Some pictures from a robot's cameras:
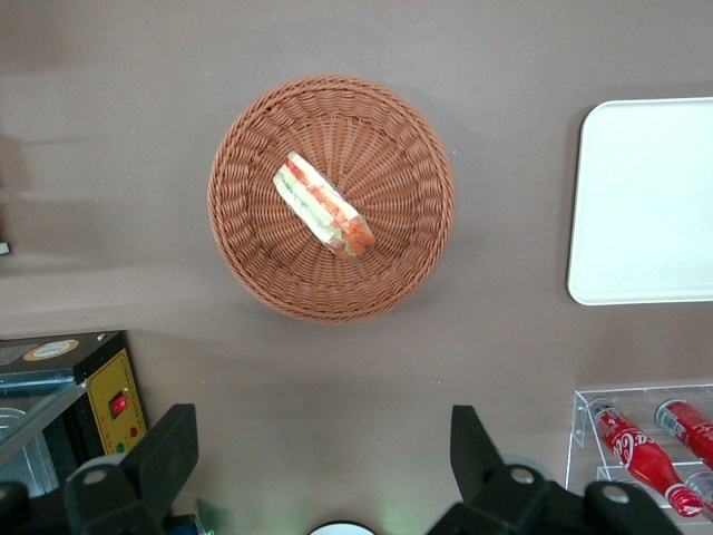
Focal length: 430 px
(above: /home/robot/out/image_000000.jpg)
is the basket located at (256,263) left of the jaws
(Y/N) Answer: Y
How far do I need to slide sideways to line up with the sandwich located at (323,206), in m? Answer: 0.025 to the left
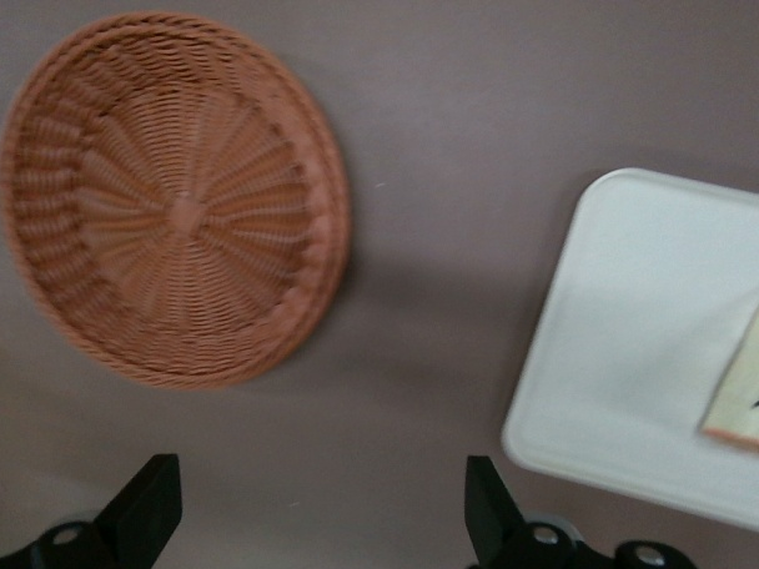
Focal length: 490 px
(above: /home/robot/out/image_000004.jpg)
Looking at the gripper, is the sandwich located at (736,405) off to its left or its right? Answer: right
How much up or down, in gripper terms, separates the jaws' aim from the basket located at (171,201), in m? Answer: 0.099 up
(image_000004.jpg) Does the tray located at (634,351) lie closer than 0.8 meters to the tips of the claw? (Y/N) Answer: Y
